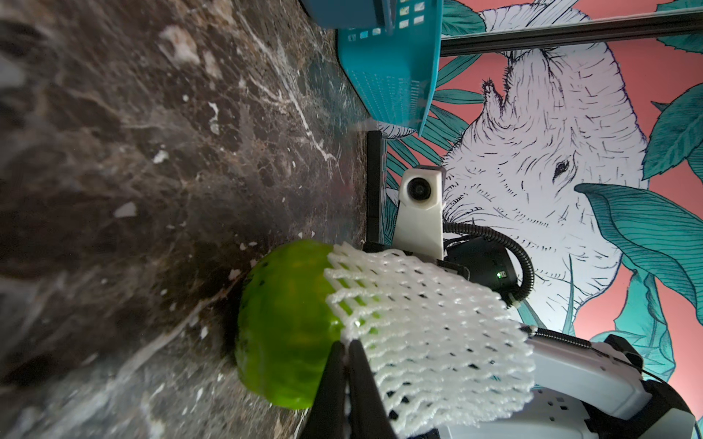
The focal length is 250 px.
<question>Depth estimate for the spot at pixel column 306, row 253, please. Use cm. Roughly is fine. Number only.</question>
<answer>12</answer>
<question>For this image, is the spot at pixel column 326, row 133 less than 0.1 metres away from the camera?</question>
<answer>no</answer>
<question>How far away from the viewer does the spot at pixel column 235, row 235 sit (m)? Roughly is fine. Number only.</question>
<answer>0.12</answer>
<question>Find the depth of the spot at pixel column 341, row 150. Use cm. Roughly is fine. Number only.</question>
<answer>31</answer>
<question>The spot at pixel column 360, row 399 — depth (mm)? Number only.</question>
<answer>66</answer>
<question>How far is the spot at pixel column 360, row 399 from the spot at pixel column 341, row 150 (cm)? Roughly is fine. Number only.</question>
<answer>27</answer>
